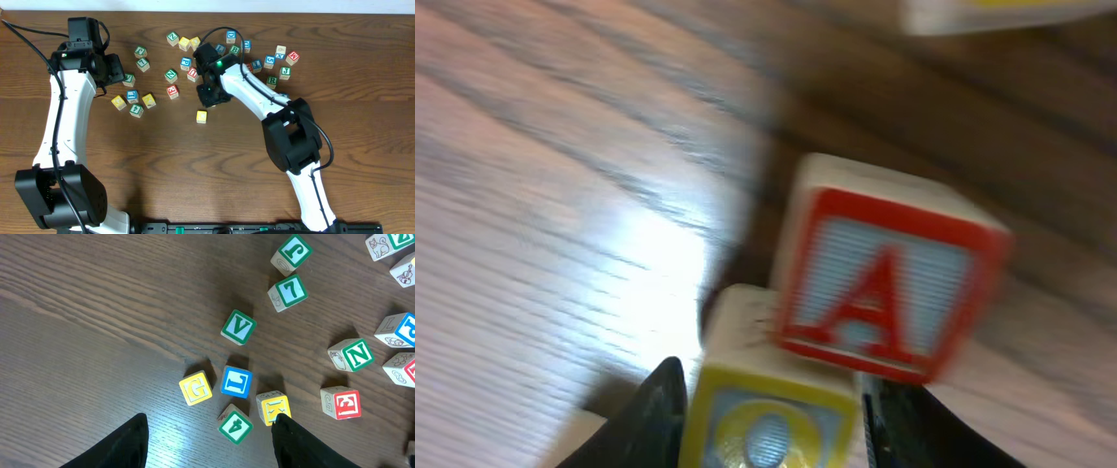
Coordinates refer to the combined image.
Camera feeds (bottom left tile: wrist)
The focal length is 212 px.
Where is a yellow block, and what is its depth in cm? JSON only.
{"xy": [274, 406], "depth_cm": 23.7}
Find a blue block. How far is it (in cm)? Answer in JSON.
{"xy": [236, 380], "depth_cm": 23.7}
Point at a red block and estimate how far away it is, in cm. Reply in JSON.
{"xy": [340, 402], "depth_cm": 23.7}
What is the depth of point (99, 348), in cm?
26.8
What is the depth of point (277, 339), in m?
0.267
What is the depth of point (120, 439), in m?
0.069
